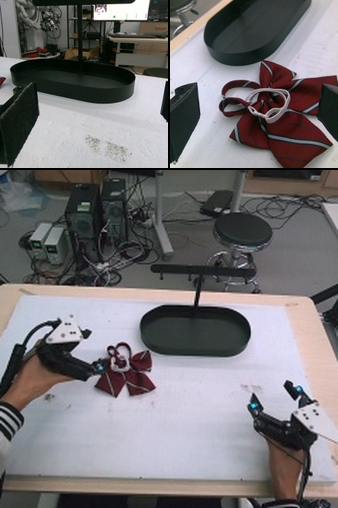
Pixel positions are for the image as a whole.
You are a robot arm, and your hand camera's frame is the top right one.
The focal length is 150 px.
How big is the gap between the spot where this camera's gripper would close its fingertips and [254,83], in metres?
0.108

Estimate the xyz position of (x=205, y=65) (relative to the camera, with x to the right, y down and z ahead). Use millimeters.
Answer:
(-90, -35, 279)

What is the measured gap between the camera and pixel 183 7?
99.2cm

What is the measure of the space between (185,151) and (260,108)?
0.112 meters

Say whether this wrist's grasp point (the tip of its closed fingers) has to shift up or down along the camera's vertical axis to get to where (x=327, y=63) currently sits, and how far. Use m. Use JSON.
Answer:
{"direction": "up", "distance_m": 0.040}

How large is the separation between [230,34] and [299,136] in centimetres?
24.7

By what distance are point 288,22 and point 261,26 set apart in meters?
0.069

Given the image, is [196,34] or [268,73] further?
[196,34]

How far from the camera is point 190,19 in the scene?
4.811ft

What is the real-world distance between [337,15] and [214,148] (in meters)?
0.331

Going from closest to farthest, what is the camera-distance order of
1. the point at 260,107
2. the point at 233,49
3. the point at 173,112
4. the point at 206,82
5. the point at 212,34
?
1. the point at 173,112
2. the point at 260,107
3. the point at 206,82
4. the point at 233,49
5. the point at 212,34

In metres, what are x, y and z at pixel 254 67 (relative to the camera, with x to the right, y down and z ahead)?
(0.001, -0.028, 0.260)

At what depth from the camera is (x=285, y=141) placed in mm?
173

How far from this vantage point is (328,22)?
0.995 ft

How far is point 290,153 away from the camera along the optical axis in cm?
16.6

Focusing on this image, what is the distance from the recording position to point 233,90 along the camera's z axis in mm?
238

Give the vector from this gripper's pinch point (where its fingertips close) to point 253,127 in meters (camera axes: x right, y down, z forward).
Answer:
(-0.002, 0.047, 0.074)

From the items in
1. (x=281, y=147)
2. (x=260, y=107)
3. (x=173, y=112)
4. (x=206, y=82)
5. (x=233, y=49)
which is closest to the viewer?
(x=173, y=112)

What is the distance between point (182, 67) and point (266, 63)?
164 mm

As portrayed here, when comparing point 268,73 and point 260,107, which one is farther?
point 268,73

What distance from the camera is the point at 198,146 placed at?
193mm

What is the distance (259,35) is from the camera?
0.308m

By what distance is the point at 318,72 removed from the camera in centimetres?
23.7

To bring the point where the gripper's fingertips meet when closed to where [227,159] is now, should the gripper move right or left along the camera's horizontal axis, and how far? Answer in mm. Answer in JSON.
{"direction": "left", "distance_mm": 33}

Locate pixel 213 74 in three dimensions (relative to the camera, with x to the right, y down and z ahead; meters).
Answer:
(-0.071, -0.017, 0.263)

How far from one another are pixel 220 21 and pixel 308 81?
23.1 centimetres

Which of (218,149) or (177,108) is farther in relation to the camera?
(218,149)
